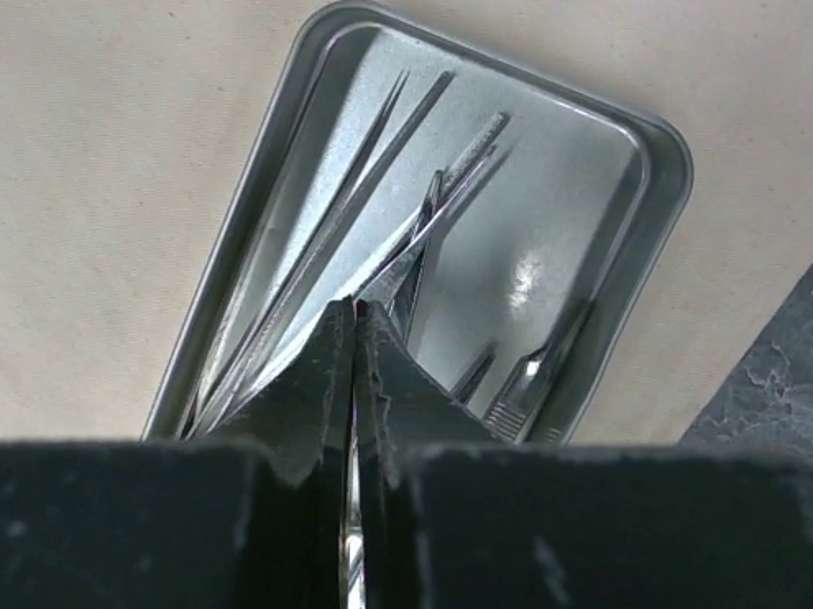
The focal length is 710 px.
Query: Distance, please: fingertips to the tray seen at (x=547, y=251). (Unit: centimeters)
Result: around 5.6 centimeters
